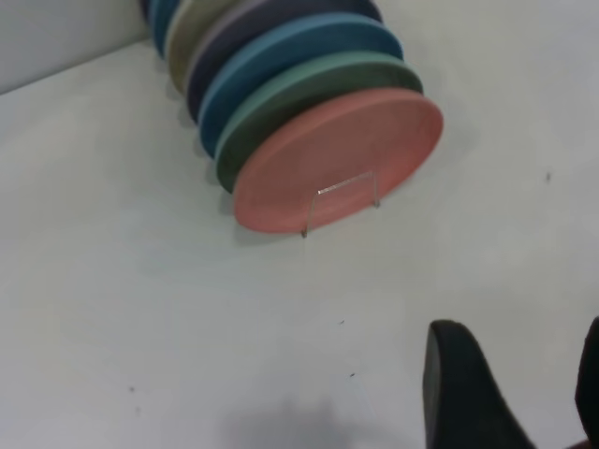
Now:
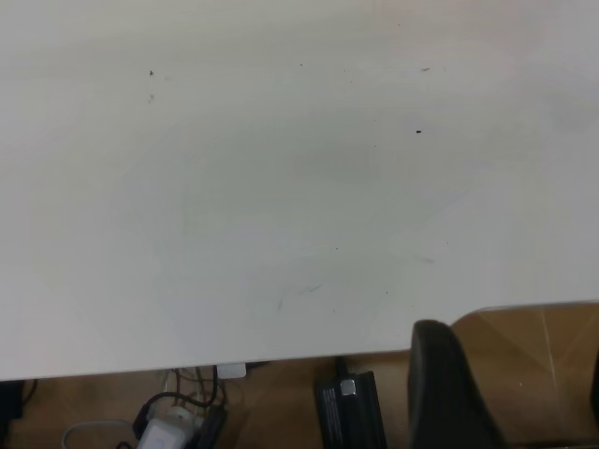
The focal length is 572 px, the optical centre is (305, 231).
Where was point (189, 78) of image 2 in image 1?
[159, 386]
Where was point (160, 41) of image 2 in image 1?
[126, 362]
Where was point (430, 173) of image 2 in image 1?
[366, 406]
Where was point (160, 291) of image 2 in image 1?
out of view
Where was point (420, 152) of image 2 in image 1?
[355, 391]
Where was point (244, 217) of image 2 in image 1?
out of view
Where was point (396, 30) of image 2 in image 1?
[306, 297]
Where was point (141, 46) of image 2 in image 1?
[112, 371]
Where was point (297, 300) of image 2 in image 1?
out of view
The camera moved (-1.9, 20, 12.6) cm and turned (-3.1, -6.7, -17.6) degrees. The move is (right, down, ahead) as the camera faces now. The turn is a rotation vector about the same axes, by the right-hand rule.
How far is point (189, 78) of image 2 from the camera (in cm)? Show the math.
Match in image 1: (159, 386)
Lens distortion: small
Corrected for the turn = (159, 386) rotated by (3.1, 6.7, 17.6) degrees = (195, 311)
Disparity in y = 311 − 78 = 233 px
Pixels from centre = 311 − 231 = 80 px
Depth = (focal length × move down − pixels from centre × move ahead) ÷ disparity = (572 × 20 − 80 × 12.6) ÷ 233 = (11440 − 1008) ÷ 233 = 10432 ÷ 233 = 44.8 cm
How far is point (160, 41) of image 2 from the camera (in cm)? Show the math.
Match in image 1: (126, 362)
Lens distortion: small
Corrected for the turn = (126, 362) rotated by (3.1, 6.7, 17.6) degrees = (172, 279)
Disparity in y = 279 − 41 = 238 px
Pixels from centre = 279 − 231 = 48 px
Depth = (focal length × move down − pixels from centre × move ahead) ÷ disparity = (572 × 20 − 48 × 12.6) ÷ 238 = (11440 − 604.8) ÷ 238 = 10835.2 ÷ 238 = 45.5 cm
